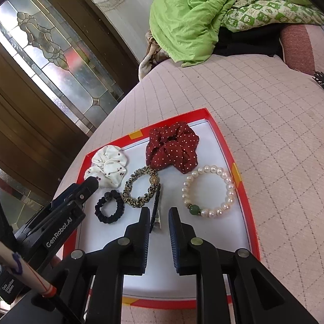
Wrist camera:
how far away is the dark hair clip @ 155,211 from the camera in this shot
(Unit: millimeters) 186 mm
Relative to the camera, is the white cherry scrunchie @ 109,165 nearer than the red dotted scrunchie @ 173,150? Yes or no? no
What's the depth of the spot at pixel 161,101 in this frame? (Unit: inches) 14.8 in
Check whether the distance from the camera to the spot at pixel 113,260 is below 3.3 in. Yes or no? yes
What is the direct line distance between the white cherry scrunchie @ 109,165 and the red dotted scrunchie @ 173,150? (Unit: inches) 4.4 in
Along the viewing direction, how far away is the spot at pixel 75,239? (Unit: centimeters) 21.1 cm
